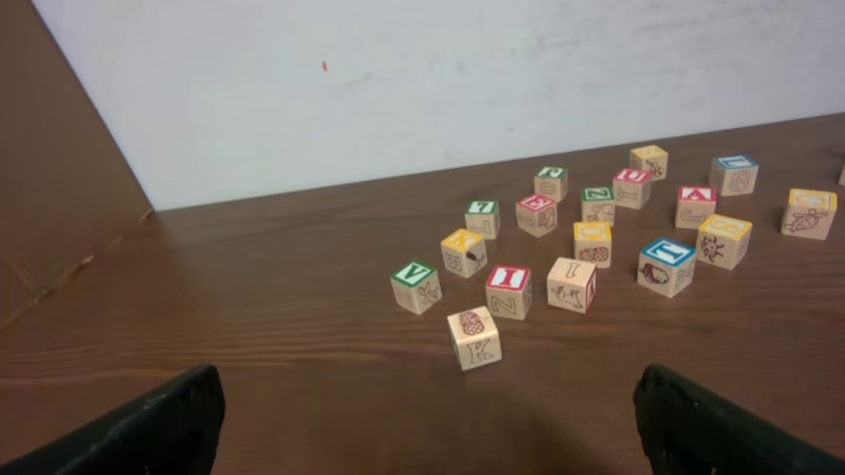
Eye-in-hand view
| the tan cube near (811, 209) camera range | 34 centimeters. |
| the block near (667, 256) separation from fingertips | 30 centimeters. |
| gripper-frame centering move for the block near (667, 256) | Right by 18 centimeters, down by 8 centimeters. |
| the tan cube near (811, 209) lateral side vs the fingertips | Right. |
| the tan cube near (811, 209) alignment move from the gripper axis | Right by 31 centimeters, down by 6 centimeters. |
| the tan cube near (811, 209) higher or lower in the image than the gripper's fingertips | Higher. |
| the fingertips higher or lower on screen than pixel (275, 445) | Higher. |
